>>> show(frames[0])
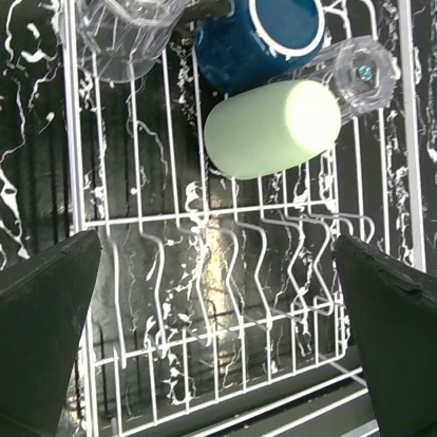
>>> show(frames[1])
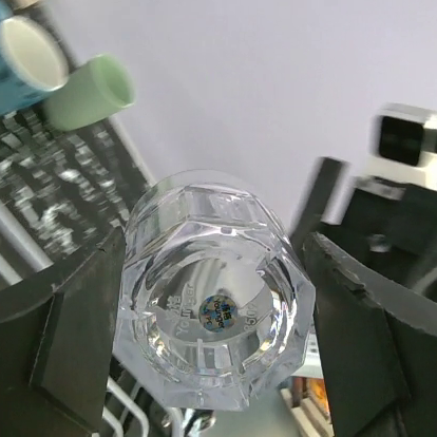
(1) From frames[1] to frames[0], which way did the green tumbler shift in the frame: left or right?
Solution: right
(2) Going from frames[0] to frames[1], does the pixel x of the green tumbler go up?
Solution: no
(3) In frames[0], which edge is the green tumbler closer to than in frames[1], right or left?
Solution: right
